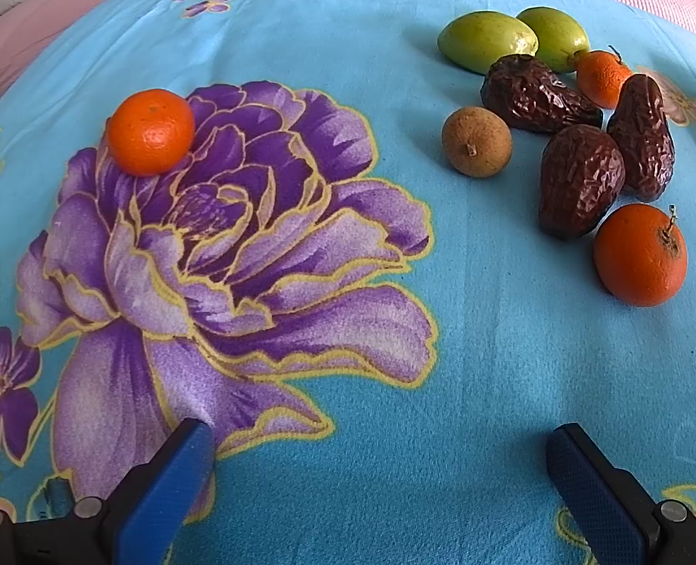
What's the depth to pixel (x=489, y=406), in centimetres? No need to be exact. about 10 centimetres
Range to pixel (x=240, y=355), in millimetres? about 113 millimetres
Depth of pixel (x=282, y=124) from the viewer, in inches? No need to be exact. about 6 inches
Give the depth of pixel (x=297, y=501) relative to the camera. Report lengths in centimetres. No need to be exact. about 9 centimetres
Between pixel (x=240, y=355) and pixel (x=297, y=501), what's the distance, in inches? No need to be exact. about 2 inches
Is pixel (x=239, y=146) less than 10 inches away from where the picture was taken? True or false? true
